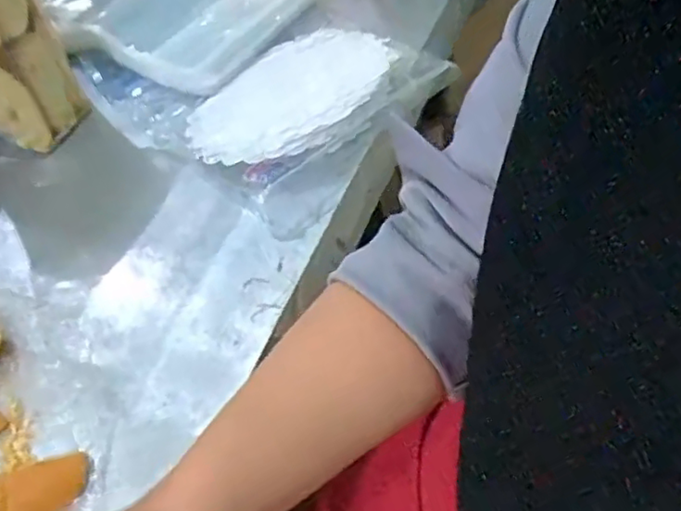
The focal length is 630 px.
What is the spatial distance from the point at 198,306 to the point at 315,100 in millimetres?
209

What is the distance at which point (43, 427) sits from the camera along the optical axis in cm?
42.4

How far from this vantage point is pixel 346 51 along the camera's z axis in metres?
0.622

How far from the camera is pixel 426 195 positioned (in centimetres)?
31.4

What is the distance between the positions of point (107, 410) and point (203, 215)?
185 mm

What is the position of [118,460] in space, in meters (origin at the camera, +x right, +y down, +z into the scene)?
(-0.140, 0.129, 0.406)

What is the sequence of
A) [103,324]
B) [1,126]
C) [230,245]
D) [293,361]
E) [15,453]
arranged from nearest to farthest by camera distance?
[293,361] → [15,453] → [103,324] → [230,245] → [1,126]

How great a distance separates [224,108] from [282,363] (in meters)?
0.358

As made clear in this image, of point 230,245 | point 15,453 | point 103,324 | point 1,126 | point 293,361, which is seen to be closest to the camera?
point 293,361

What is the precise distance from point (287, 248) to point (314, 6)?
338mm

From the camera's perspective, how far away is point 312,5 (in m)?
0.705

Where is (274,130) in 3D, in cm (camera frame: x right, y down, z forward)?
(-5.6, -10.7, 54.6)

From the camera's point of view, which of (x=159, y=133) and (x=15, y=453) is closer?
(x=15, y=453)

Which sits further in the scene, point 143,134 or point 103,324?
point 143,134

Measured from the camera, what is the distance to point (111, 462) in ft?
1.329

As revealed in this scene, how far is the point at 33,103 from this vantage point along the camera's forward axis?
578mm

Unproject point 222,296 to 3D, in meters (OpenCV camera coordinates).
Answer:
(-0.089, 0.031, 0.482)

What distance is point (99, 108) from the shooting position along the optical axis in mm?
646

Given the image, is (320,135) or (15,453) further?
(320,135)

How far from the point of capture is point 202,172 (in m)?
0.552

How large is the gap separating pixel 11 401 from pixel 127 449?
3.65 inches

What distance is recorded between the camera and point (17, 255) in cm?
52.7

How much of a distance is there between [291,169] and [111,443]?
25.3 centimetres
